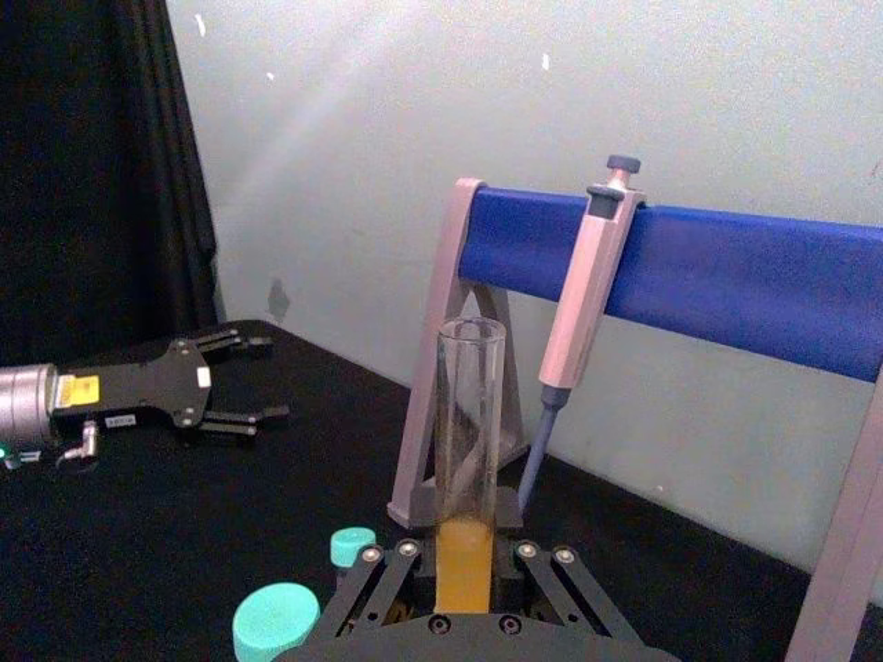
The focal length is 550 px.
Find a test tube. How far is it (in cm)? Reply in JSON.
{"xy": [471, 341], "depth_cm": 12.0}
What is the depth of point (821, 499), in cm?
38.8
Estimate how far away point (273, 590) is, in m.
0.229
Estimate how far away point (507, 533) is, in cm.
14.2
